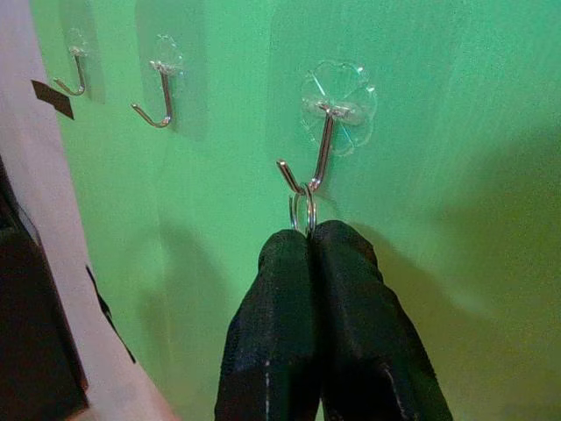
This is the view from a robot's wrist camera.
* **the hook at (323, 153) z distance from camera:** 4 inches
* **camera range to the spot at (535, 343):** 3 inches
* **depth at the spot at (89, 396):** 32 inches
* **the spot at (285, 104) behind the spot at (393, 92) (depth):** 1 inch
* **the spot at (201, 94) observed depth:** 5 inches
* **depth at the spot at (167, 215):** 8 inches
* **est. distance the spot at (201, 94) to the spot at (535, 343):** 5 inches
